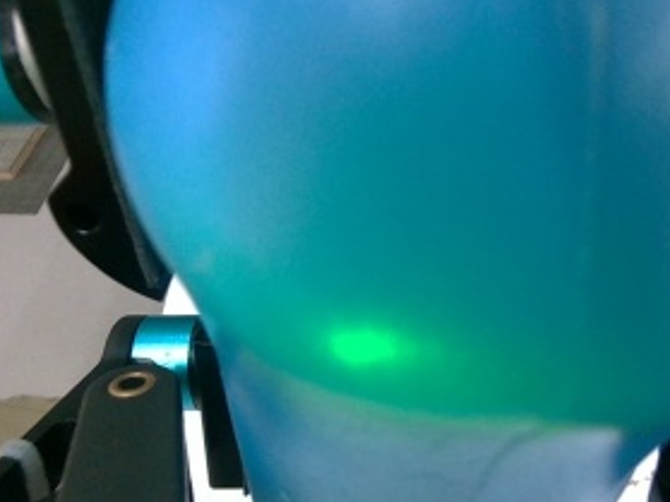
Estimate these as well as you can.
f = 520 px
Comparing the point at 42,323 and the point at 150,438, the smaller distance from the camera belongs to the point at 150,438.
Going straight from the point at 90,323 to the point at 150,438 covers 126 centimetres.
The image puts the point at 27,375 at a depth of 112 centimetres.
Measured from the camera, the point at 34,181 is 154 centimetres away.
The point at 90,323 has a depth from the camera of 120 centimetres.
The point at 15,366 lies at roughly 114 centimetres from the camera.
